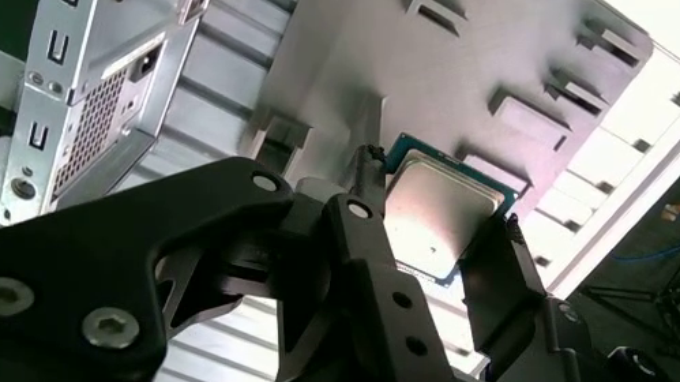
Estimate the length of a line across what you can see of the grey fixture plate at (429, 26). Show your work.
True span ≈ 22.7 cm
Edge pixels: (282, 42), (640, 68)
Span in the image = sqrt((640 - 282)^2 + (68 - 42)^2) = 359 px
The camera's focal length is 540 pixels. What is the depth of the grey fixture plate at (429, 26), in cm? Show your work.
Distance from the camera = focal length * true span / span in the image = 540 * 22.7 / 359 = 34.1 cm
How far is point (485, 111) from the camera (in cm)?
37.1
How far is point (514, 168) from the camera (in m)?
0.396
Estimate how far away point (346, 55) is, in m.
0.351
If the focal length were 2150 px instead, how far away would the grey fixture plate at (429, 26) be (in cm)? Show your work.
Distance from the camera = focal length * true span / span in the image = 2150 * 22.7 / 359 = 135.9 cm
